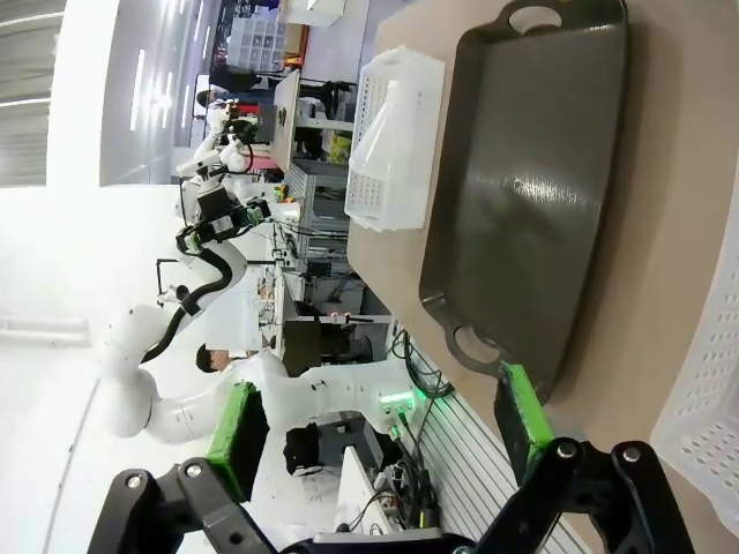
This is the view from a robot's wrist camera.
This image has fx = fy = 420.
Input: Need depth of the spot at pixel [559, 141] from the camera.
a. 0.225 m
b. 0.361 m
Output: b
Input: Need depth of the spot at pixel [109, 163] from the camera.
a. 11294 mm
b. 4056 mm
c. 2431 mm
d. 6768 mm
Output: b
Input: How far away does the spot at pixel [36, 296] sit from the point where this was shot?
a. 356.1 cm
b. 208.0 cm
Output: a
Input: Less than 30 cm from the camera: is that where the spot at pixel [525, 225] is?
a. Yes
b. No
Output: b
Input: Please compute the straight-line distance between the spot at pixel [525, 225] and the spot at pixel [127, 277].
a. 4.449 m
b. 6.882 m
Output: a
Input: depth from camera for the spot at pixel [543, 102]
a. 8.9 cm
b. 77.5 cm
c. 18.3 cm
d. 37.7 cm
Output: d
